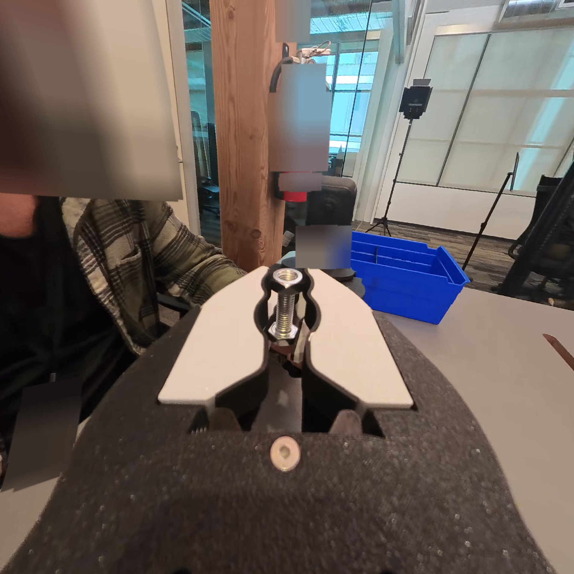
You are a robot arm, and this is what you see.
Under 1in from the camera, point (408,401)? No.
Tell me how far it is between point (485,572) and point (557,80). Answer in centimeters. 570.2cm.
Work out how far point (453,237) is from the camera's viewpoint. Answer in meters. 4.102m.
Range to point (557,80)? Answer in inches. 130.0in.
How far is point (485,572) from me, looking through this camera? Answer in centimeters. 3.6cm.
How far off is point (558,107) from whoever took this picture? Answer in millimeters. 3411mm.
